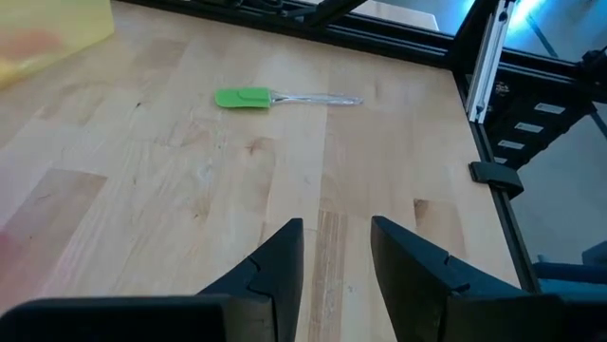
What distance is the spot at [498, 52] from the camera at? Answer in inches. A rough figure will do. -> 15 in
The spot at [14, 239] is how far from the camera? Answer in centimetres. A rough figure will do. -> 22 cm
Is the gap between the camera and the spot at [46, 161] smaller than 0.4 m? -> yes
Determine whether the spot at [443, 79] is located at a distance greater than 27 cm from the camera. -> yes
